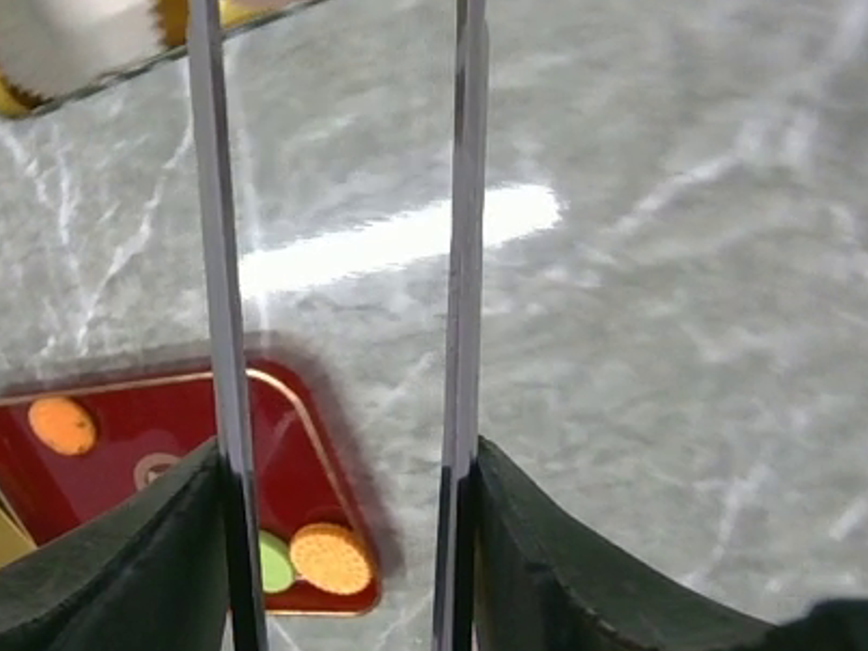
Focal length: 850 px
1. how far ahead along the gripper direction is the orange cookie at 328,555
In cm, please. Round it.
13
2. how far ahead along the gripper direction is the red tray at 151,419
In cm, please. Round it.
19
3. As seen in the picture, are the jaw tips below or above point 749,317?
below
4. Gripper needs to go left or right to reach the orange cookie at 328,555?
left
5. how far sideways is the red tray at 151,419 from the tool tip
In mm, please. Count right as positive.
-123
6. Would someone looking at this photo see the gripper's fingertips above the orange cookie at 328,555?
yes
